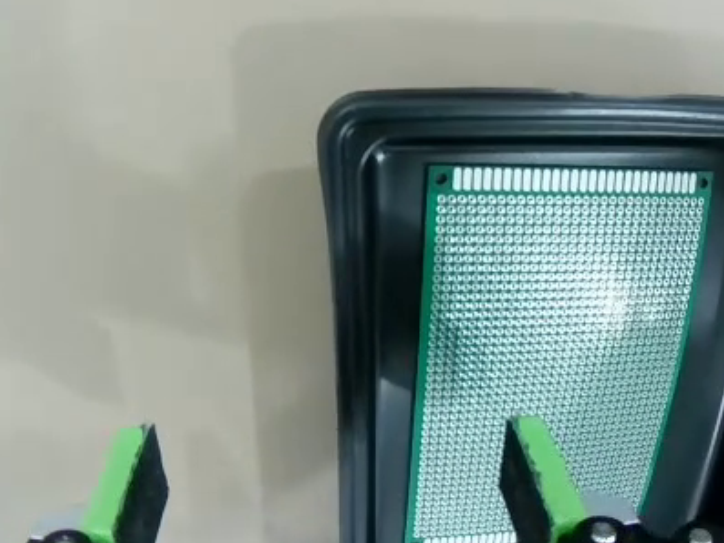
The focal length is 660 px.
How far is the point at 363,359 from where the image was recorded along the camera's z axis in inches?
5.31

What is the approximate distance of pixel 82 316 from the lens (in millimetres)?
160

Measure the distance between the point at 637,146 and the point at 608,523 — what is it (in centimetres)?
9.4

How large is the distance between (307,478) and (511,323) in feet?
0.236

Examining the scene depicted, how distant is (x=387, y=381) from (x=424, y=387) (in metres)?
0.010

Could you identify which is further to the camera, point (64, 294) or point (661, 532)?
point (661, 532)

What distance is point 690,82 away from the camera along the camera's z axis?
152mm

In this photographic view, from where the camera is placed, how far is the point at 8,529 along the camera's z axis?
183 mm

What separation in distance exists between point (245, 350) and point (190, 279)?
0.023 meters

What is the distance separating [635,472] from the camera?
0.629ft

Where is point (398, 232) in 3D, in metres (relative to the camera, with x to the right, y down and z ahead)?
(0.009, -0.009, 0.157)

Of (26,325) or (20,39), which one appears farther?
(26,325)

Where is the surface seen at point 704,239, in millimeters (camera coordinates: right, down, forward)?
(96, -8, 167)

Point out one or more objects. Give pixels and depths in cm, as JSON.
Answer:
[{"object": "BCB", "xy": [560, 332], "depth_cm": 17.2}]

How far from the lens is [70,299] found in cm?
15.8

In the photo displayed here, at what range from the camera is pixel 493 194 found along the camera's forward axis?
0.515 ft

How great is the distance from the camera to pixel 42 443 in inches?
6.79

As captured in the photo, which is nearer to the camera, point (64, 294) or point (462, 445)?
point (64, 294)
